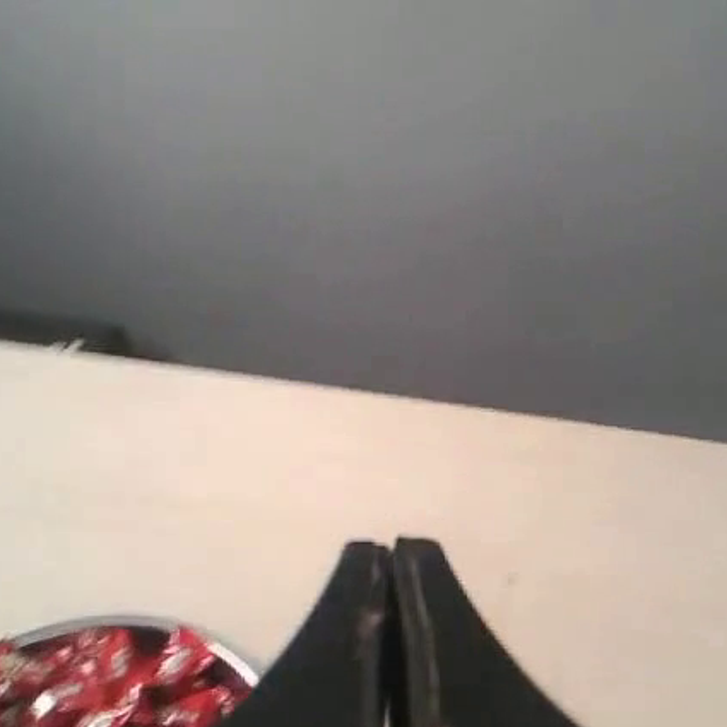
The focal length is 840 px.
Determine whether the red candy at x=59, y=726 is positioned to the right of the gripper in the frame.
No
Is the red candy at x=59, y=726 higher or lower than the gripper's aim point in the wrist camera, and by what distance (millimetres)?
Down: 260mm
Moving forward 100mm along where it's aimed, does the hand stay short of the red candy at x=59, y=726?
Yes
